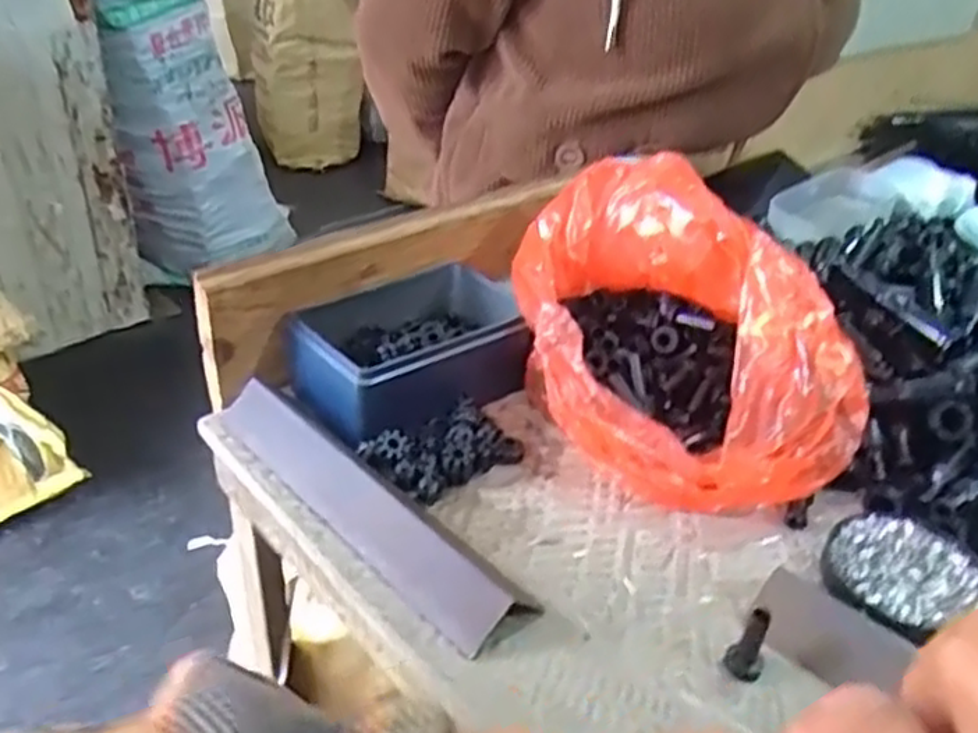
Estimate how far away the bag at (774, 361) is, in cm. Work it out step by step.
Endpoints: (535, 220), (832, 480)
True size ~ 25.1 cm
Size in pixels = sqrt((832 - 535)**2 + (480 - 220)**2) = 395 px
Focal length ~ 880 px
Distance from the camera = focal length * true size / size in pixels = 880 * 25.1 / 395 = 55.9 cm
